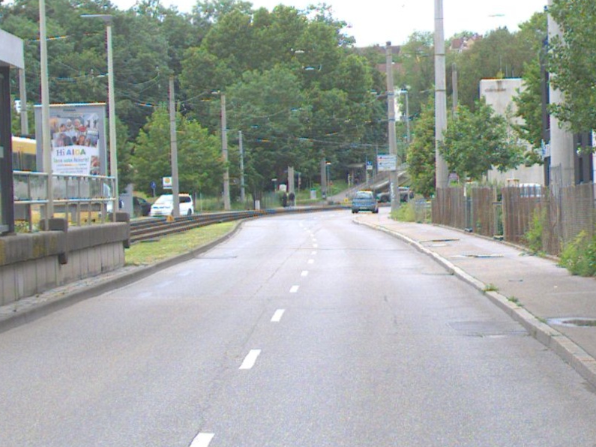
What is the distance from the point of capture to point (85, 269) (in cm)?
4090

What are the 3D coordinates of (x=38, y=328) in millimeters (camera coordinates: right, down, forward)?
(-3099, 1238, 30775)

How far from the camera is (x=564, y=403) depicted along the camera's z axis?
66.0 feet

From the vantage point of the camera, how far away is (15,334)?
29.0m

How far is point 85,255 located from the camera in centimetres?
4063

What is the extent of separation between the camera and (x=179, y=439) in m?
17.0

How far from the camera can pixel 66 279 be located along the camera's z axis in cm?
3860

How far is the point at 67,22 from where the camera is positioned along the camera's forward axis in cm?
4066

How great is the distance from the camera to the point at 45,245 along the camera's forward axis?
35428 mm

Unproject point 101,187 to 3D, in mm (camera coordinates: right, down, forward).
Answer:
(-3422, -611, 44900)

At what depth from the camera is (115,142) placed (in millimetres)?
52147

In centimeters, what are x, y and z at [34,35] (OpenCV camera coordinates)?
(-358, -253, 3502)
